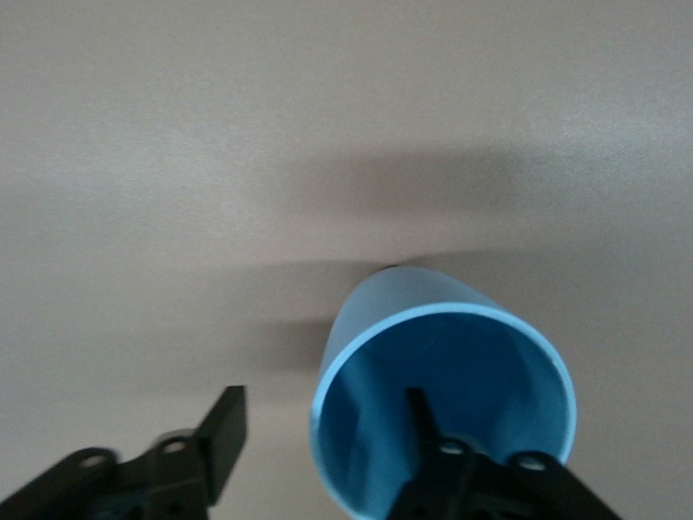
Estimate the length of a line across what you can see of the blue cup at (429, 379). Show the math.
Physical size ≈ 7.3 cm
Opposite edges: (311, 417), (549, 342)
Size in pixels = √((549 − 311)² + (417 − 342)²) = 250 px
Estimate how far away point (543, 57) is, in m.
0.192
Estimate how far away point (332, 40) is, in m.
0.188
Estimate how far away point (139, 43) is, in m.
0.187
